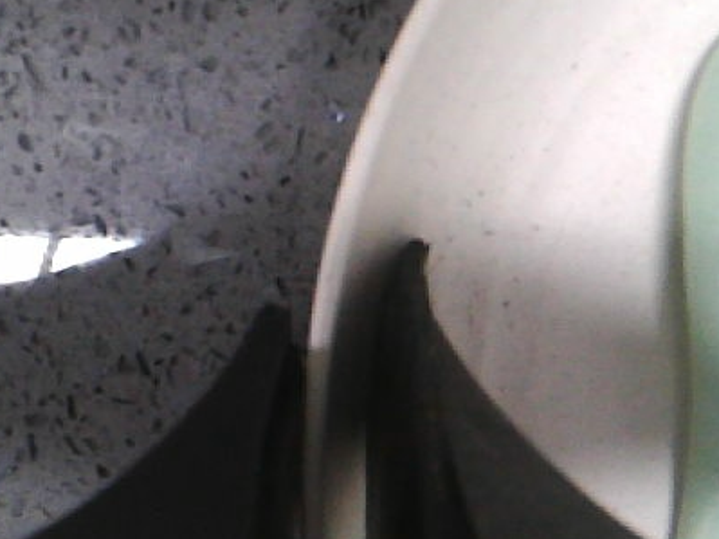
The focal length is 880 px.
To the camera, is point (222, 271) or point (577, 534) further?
point (222, 271)

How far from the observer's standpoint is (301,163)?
133 mm

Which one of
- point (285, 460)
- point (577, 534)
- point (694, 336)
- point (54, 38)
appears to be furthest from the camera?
point (694, 336)

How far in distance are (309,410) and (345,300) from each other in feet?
0.049

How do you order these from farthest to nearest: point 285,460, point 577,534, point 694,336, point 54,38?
point 694,336 → point 54,38 → point 285,460 → point 577,534

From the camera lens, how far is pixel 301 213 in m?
0.135

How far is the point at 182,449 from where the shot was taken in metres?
0.085

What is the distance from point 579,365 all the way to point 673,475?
2.5 centimetres

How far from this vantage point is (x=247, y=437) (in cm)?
8.7

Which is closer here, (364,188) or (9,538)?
(364,188)

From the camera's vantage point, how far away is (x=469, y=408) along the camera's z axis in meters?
0.093

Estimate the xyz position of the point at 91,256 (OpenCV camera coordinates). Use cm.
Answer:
(-4.0, -0.2, 13.3)

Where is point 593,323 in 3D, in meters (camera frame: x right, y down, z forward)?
(0.038, 0.009, 0.147)

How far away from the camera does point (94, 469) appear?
139mm

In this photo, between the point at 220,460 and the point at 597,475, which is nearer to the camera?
the point at 220,460

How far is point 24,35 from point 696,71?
0.341 ft

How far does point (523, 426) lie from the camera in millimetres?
148

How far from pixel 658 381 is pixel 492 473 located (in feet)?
0.256

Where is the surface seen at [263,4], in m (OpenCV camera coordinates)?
(-0.014, -0.039, 0.128)

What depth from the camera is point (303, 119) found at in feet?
0.433

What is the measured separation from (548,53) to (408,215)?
33 millimetres

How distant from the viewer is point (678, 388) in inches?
5.96

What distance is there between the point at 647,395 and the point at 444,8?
0.075 m
